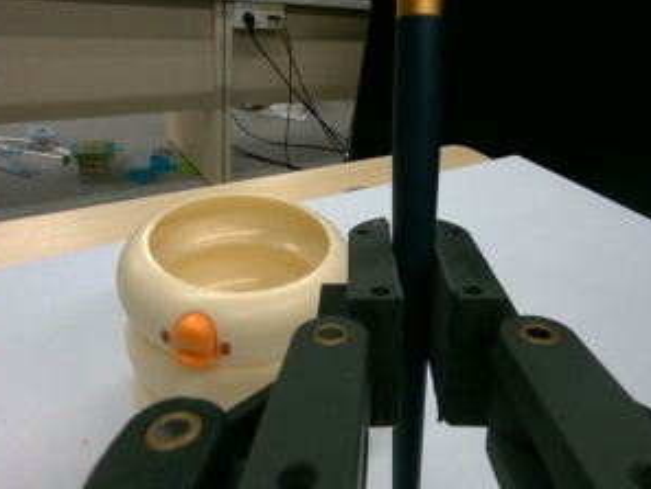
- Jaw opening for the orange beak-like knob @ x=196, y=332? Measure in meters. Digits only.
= 0.016
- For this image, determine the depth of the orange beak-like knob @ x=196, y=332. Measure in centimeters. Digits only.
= 16.9
